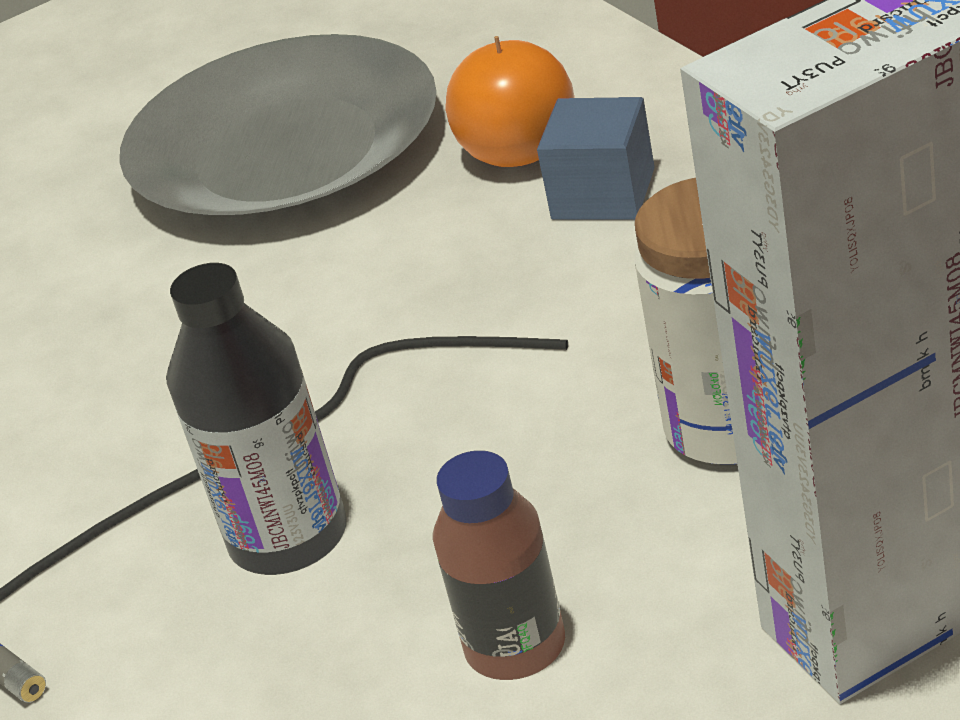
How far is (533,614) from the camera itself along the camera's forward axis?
87.1cm

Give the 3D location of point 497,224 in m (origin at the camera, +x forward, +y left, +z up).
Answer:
(1.159, -0.010, 0.076)

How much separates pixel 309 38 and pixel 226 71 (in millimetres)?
57

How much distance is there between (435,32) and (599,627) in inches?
21.81

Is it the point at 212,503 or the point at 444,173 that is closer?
the point at 212,503

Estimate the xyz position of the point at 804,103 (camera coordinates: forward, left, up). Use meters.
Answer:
(0.681, -0.107, 0.085)

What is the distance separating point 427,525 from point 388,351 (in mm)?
138

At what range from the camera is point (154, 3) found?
1448 mm

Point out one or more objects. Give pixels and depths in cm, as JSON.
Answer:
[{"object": "block", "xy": [596, 158], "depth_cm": 111.6}]

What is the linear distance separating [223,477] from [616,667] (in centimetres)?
19.8

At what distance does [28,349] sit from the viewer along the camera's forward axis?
1149 millimetres

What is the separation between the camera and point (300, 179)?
1226 mm

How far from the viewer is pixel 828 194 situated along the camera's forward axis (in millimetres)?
699

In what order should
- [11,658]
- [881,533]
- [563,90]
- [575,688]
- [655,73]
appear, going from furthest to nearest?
[655,73] → [563,90] → [11,658] → [575,688] → [881,533]

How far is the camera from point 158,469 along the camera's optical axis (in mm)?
1046

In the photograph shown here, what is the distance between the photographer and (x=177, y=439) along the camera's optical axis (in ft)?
3.48

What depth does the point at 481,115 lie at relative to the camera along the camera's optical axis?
1.16m

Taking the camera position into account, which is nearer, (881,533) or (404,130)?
(881,533)
